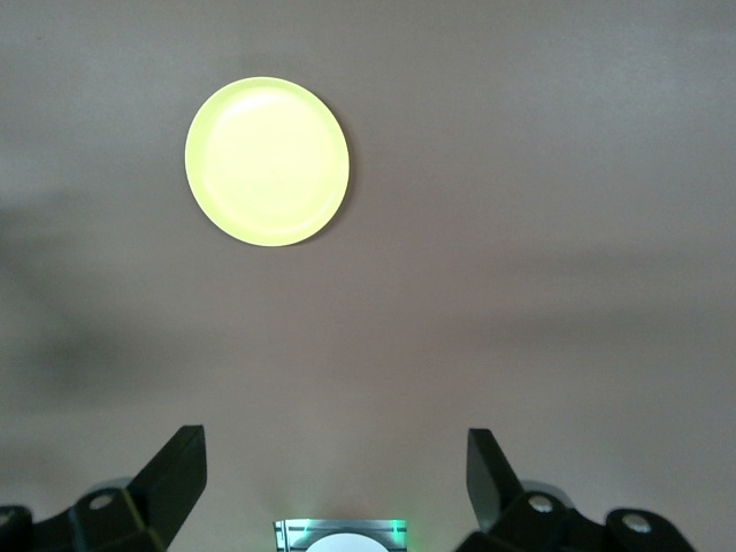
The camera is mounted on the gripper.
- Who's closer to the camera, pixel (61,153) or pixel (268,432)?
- Pixel (61,153) is closest.
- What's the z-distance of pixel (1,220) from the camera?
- I'd say 54.1 centimeters.
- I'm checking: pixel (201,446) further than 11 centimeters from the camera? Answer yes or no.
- Yes
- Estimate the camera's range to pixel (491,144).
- Depth: 50.3 centimeters.
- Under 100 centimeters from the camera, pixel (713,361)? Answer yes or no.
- Yes
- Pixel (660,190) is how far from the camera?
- 51.1 centimeters.
